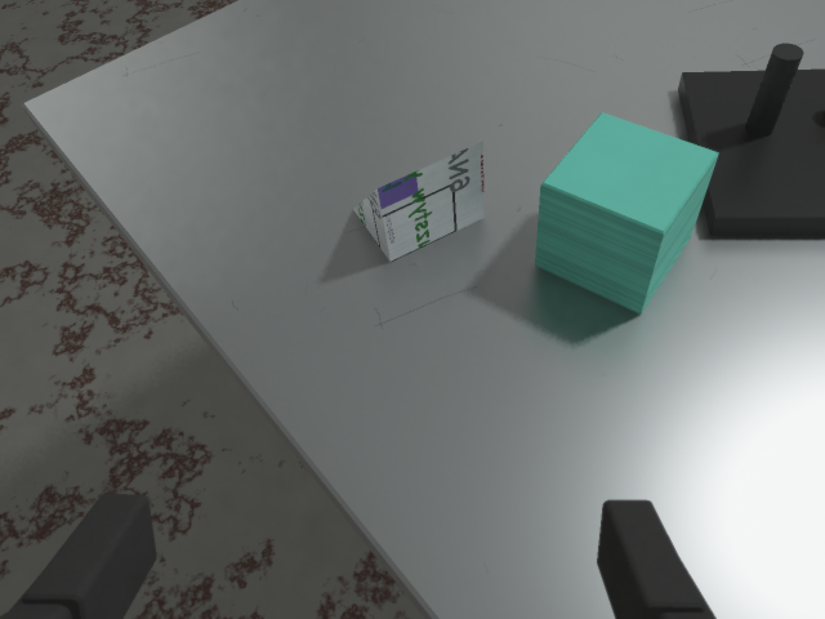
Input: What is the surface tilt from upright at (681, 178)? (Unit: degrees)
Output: 90
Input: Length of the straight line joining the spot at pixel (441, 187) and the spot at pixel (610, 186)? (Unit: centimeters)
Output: 8.7
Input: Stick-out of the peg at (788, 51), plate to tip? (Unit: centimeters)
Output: 5.0
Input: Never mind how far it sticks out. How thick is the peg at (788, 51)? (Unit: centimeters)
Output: 1.5
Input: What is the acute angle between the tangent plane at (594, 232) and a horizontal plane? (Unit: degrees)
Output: 90
